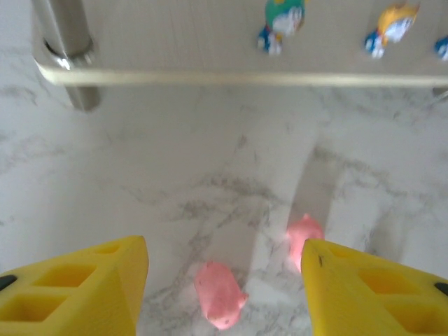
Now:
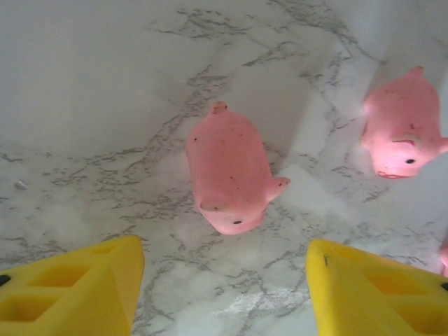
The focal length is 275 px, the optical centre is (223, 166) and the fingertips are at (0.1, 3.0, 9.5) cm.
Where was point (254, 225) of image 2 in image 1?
[236, 321]
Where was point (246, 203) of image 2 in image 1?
[229, 311]
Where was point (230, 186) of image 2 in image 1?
[220, 304]
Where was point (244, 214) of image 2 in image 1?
[229, 317]
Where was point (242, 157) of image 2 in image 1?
[224, 287]
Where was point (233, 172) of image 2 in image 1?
[220, 296]
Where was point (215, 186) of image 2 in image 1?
[212, 305]
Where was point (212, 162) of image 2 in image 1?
[209, 293]
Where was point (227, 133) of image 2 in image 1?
[215, 276]
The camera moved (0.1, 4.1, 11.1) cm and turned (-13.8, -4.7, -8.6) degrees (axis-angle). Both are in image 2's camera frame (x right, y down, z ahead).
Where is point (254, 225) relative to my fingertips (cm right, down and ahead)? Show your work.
In image 1: (236, 321)
Lens distortion: small, but the shift is too small to rely on once the turn is undone
Estimated depth ≈ 10.5 cm
Right of the camera = (x - centre x) · depth / focal length = (254 - 223) · 10.5 / 275 = 1.2 cm
Down from the camera = (y - centre y) · depth / focal length = (225 - 166) · 10.5 / 275 = 2.3 cm
Offset = (right, down, depth) - fingertips = (1.2, 2.3, 10.5) - (0.1, 3.0, 9.5) = (1.1, -0.7, 1.0) cm
Between the fingers? maybe
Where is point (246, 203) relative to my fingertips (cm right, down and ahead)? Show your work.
In image 1: (229, 311)
Lens distortion: small, but the shift is too small to rely on once the turn is undone
Estimated depth ≈ 9.5 cm
Right of the camera = (x - centre x) · depth / focal length = (246 - 223) · 9.5 / 275 = 0.8 cm
Down from the camera = (y - centre y) · depth / focal length = (203 - 166) · 9.5 / 275 = 1.3 cm
Offset = (right, down, depth) - fingertips = (0.8, 1.3, 9.5) - (0.1, 3.0, 9.5) = (0.7, -1.7, 0.0) cm
Between the fingers? maybe
